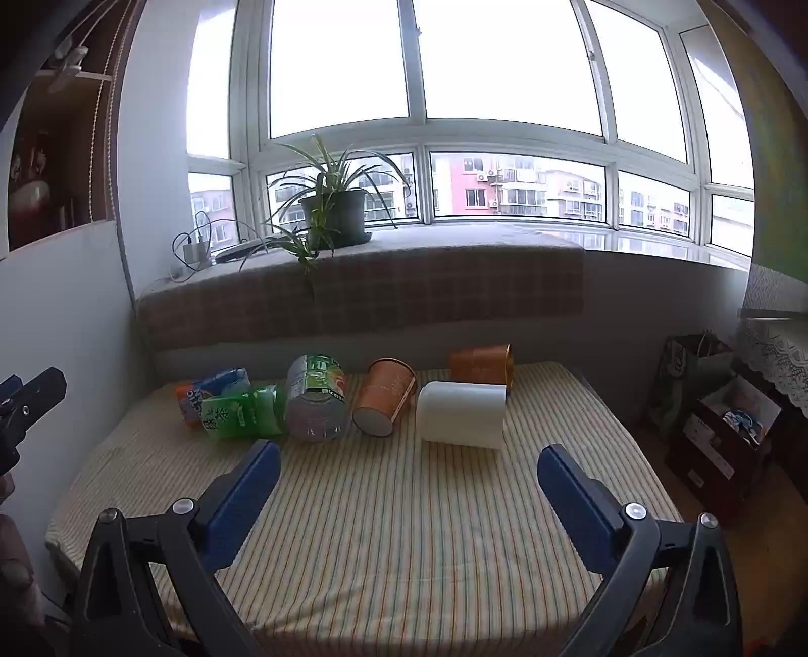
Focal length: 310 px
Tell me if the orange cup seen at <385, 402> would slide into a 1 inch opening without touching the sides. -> no
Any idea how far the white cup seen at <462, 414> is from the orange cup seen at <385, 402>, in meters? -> roughly 0.096 meters
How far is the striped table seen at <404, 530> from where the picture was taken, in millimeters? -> roughly 256 millimeters
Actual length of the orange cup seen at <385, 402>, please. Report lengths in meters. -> roughly 0.105 meters
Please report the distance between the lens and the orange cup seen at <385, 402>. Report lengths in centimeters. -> roughly 36.8 centimeters
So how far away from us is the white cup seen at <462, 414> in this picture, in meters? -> roughly 0.325 meters
